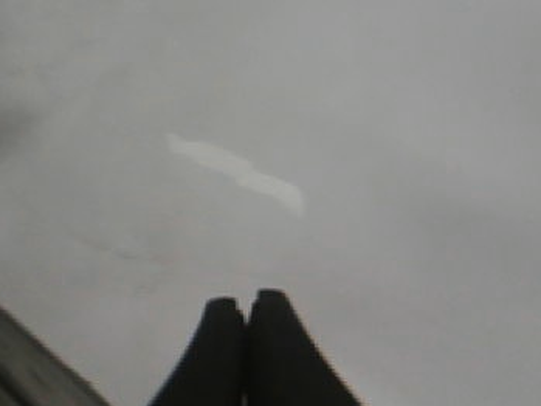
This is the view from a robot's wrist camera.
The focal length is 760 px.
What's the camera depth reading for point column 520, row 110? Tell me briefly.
Roughly 209mm.
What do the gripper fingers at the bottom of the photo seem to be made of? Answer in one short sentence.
They seem to be made of dark plastic or rubber.
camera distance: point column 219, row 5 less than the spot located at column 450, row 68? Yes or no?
No.
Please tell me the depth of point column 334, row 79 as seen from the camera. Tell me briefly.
About 236mm from the camera.
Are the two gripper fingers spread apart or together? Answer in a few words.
together, nearly closed
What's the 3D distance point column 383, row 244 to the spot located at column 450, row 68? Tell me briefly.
Somewhere around 55mm.
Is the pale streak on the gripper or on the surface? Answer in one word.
surface
